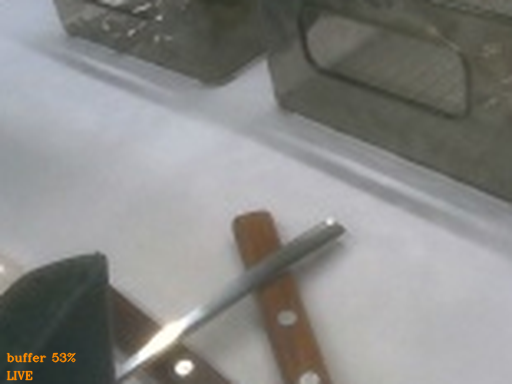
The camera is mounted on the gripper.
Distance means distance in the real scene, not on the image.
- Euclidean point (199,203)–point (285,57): 7.7 cm.
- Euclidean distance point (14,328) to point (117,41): 37.2 cm.
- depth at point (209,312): 24.0 cm.
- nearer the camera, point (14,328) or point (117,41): Point (14,328).
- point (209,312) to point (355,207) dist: 8.2 cm.
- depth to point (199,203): 31.0 cm.
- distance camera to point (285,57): 32.8 cm.
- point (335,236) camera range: 27.0 cm.
